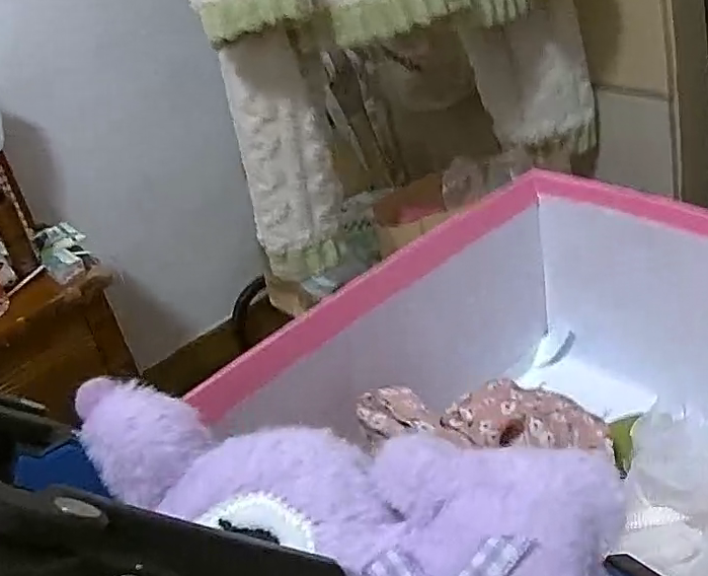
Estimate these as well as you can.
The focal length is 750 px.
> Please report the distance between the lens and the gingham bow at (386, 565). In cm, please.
11.2 cm from the camera.
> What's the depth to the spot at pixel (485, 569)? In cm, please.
The spot at pixel (485, 569) sits about 11.1 cm away.
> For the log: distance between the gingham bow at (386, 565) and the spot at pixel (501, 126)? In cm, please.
About 114.7 cm apart.
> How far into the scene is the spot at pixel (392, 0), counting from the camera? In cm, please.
The depth is 86.4 cm.
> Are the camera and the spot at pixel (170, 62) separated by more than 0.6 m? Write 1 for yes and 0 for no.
1
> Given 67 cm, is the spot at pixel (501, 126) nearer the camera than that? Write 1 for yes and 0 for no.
0
